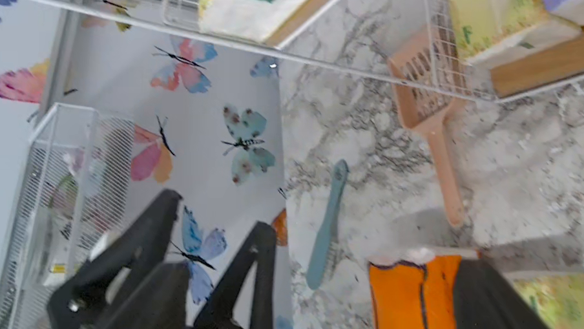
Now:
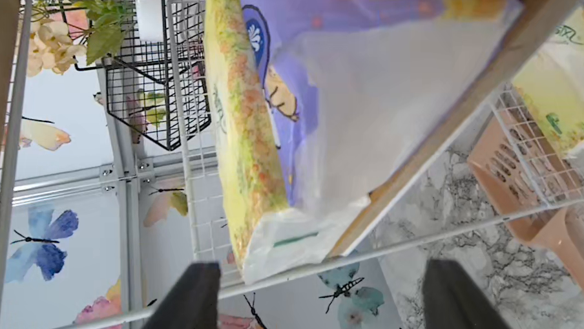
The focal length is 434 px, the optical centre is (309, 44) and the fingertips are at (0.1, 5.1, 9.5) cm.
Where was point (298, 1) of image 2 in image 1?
out of view
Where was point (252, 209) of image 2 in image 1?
out of view
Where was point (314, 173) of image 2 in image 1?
out of view
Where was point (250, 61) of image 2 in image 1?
out of view
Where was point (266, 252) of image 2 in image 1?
out of view
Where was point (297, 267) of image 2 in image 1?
[241, 39]
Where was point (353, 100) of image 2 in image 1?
out of view
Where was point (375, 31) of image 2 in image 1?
out of view
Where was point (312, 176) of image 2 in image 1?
out of view
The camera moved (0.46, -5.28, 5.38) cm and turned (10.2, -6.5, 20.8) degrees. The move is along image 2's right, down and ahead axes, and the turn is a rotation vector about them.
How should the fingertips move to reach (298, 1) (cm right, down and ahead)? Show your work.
Same point in image 1: out of view, so can't triangulate
Estimated depth ≈ 7.9 cm
Right of the camera = (x − centre x) × depth ÷ focal length = (298 − 309) × 7.9 ÷ 434 = -0.2 cm
Down from the camera = (y − centre y) × depth ÷ focal length = (1 − 44) × 7.9 ÷ 434 = -0.8 cm
Offset = (right, down, depth) − fingertips = (-0.2, -0.8, 7.9) − (0.1, 5.1, 9.5) = (-0.3, -5.9, -1.6) cm
Would the fingertips close on that exact spot? no
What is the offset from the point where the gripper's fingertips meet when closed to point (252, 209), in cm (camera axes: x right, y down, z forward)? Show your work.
Same point in image 1: out of view, so can't triangulate
Estimated depth ≈ 15.9 cm
Right of the camera ≈ -2.1 cm
Down from the camera ≈ 5.7 cm
Offset = (right, down, depth) − fingertips = (-2.1, 5.7, 15.9) − (0.1, 5.1, 9.5) = (-2.2, 0.6, 6.4) cm
Would the fingertips close on that exact spot? no
